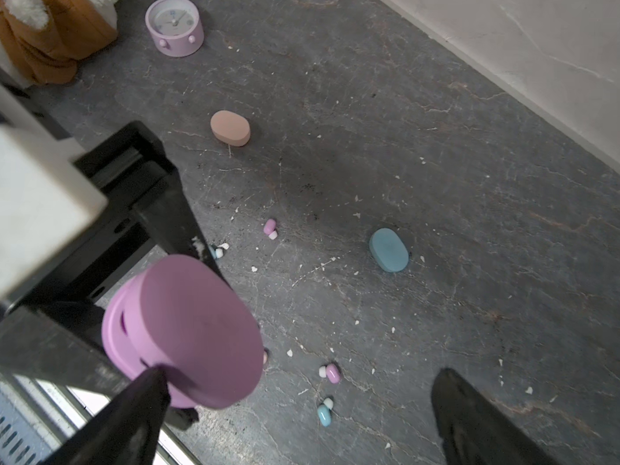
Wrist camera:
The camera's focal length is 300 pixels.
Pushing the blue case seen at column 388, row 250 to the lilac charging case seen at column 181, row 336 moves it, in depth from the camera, closer
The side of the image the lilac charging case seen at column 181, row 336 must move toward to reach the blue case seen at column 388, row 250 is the right.
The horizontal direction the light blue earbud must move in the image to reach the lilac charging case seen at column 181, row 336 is left.
